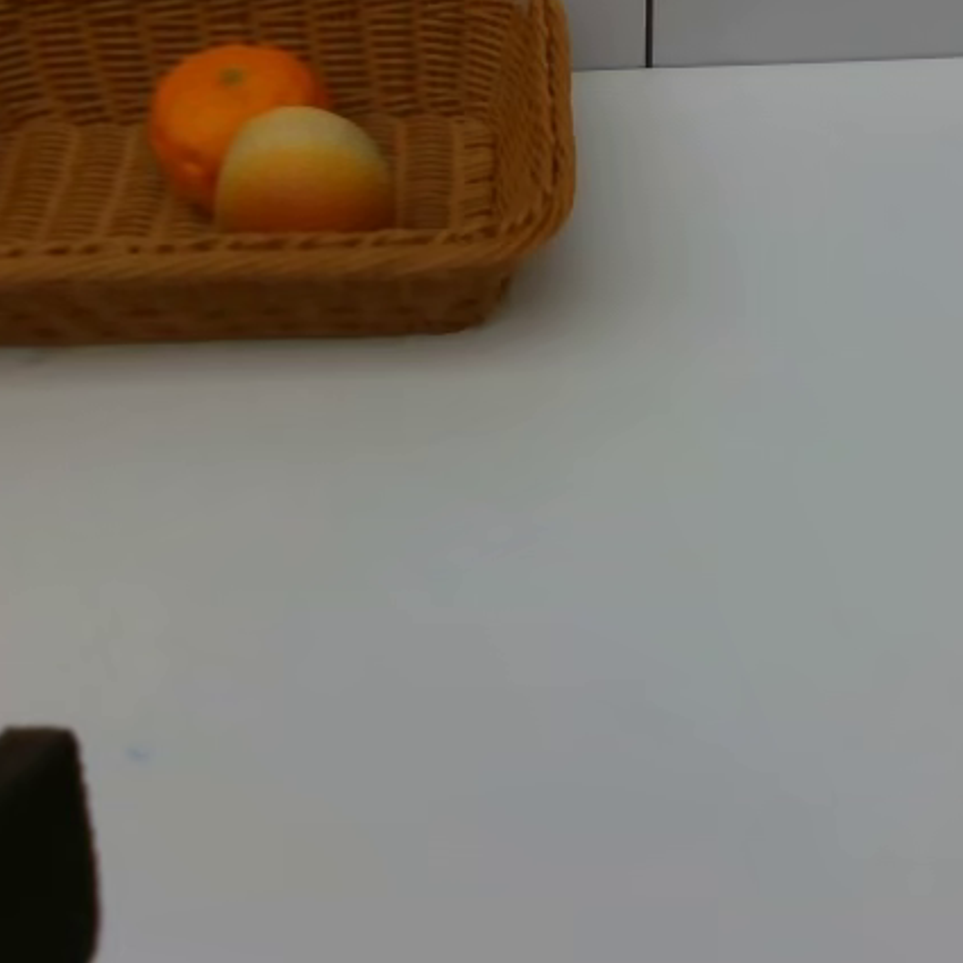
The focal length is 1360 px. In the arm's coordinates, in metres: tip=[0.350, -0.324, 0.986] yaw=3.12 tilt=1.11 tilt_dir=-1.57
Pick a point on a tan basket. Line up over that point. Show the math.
Tan basket: at (191, 291)
Going straight down, the gripper lands: below the picture
Offset right in the picture ≈ -0.155 m
Offset up in the picture ≈ 0.318 m
Picture right, in the arm's axes = (cos(yaw), sin(yaw)) = (cos(3.12), sin(3.12)) = (-1.000, 0.022)
Picture up, in the arm's axes = (-sin(yaw), cos(yaw)) = (-0.022, -1.000)
Move = offset right * picture right + offset up * picture up = -0.155 * (-1.000, 0.022) + 0.318 * (-0.022, -1.000) = (0.148, -0.321) m
Goal = tip + move = (0.350, -0.324) + (0.148, -0.321) = (0.498, -0.645) m
Distance to move = sqrt(0.148^2 + (-0.321)^2) = 0.353 m
Already lined up (within 0.02 m)? 0.353 >= 0.02, so no
